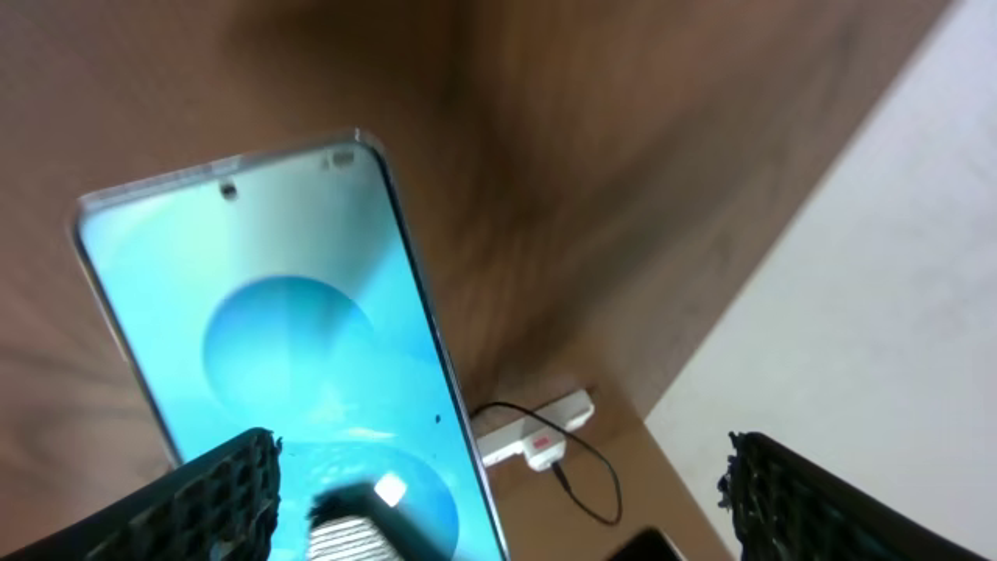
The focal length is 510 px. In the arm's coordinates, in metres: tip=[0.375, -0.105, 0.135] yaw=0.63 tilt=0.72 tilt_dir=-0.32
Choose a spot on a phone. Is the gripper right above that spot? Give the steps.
Phone: at (246, 257)
Going straight down, the gripper lands at: (403, 263)
Error right in the image ≈ -0.032 m
Error up in the image ≈ 0.006 m
Image right, in the arm's axes = (cos(yaw), sin(yaw)) = (cos(0.63), sin(0.63)) = (0.808, 0.589)
Image up, in the arm's axes = (-sin(yaw), cos(yaw)) = (-0.589, 0.808)
Move = error right · image right + error up · image up = -0.032 · (0.808, 0.589) + 0.006 · (-0.589, 0.808) = (-0.029, -0.014) m
Target = tip + move = (0.375, -0.105) + (-0.029, -0.014) = (0.346, -0.119) m
Length of the move = √((-0.029)² + (-0.014)²) = 0.032 m
Lined up (within 0.02 m)? 0.032 ≥ 0.02, so no
